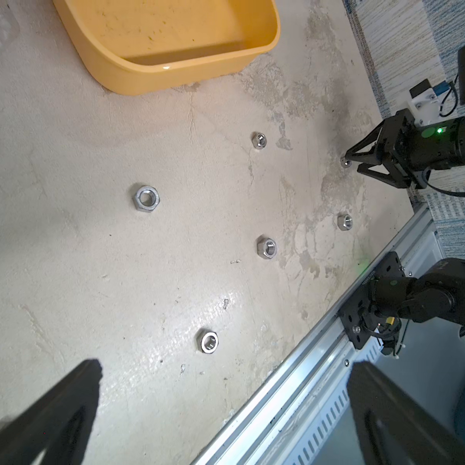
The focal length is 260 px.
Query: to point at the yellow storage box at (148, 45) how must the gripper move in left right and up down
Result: 9 centimetres left / 12 centimetres up
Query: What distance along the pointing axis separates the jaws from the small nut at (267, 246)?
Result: roughly 24 centimetres
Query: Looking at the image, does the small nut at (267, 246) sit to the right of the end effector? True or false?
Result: true
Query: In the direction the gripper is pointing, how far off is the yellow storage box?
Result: roughly 28 centimetres
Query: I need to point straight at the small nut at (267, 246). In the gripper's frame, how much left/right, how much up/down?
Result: 5 centimetres right / 9 centimetres down
